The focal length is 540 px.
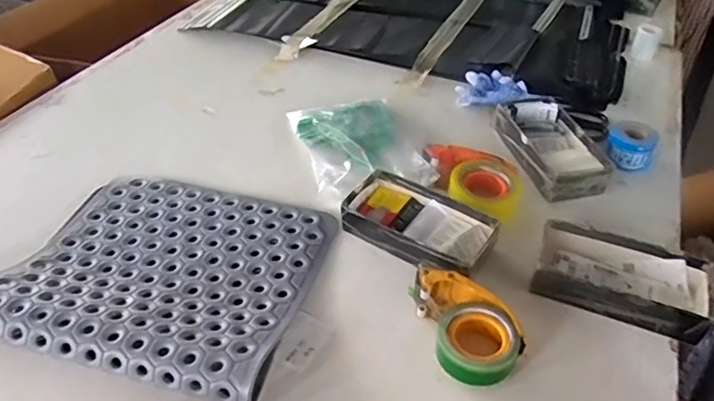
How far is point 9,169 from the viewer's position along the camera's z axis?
1015mm

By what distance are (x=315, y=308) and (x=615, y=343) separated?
38.7 centimetres

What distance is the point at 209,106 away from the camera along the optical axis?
1137mm

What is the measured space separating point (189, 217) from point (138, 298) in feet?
0.590

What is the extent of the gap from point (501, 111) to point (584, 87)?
232 millimetres

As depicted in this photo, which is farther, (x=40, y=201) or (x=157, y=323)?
(x=40, y=201)

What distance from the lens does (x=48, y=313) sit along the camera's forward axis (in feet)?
2.164

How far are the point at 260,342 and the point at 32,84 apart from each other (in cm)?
90.3

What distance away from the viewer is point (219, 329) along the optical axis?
0.661m

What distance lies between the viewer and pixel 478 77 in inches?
45.65

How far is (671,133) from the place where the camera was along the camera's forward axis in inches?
42.45

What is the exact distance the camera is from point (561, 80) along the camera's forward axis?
3.786 feet

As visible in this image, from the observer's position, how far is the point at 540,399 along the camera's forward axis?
622mm

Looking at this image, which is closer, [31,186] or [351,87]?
[31,186]

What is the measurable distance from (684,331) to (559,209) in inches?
11.30

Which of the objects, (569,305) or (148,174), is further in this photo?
(148,174)

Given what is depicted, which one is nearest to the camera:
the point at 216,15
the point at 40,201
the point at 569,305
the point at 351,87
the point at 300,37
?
the point at 569,305

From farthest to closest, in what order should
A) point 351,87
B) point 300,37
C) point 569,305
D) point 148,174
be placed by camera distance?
1. point 300,37
2. point 351,87
3. point 148,174
4. point 569,305

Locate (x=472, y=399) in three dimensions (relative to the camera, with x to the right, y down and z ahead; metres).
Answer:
(0.134, 0.230, 0.625)

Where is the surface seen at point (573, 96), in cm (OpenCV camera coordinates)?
(46.0, -22.1, 114.8)

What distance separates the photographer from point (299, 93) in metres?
1.157

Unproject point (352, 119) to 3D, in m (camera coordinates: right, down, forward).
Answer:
(-0.009, -0.153, 1.014)

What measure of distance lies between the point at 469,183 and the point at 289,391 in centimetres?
44.0
